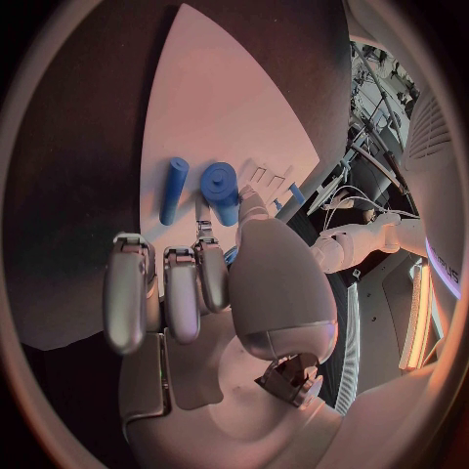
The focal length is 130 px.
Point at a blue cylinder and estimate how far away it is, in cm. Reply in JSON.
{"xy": [178, 170], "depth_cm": 7.8}
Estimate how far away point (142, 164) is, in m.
0.07
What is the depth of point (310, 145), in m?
0.20
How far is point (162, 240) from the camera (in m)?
0.15
